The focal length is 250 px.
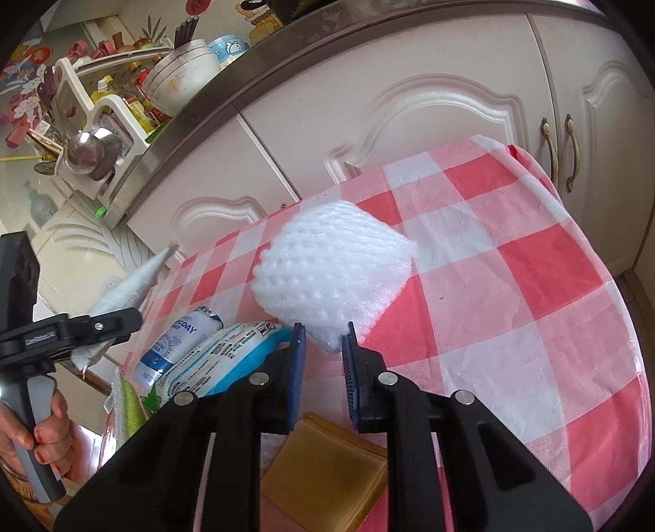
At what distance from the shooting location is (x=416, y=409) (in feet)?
0.203

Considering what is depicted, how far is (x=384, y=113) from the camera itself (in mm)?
252

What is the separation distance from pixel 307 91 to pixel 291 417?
1.013 ft

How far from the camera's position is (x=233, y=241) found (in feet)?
1.161

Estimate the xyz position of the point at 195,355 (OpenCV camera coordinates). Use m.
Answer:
(-0.086, 0.060, 0.146)

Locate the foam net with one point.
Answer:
(334, 272)

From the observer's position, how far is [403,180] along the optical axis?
0.765ft

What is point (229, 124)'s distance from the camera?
0.281 m

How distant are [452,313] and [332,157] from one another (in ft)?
0.839

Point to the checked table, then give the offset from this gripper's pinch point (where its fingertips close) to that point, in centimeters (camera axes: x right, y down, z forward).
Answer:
[532,287], offset (11.4, -2.6, -2.7)

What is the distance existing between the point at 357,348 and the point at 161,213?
18.73 inches

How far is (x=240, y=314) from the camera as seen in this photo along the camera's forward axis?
22.4 cm

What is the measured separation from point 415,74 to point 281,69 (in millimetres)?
152

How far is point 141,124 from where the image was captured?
0.303 metres

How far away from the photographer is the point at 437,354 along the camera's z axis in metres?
0.113

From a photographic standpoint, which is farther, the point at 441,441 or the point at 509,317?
the point at 509,317

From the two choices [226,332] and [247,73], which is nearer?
[226,332]

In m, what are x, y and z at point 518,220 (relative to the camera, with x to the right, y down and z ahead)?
(0.133, -0.032, 0.131)

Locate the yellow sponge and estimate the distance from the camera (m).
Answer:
(324, 471), 0.089 m

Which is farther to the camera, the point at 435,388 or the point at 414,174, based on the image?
the point at 414,174
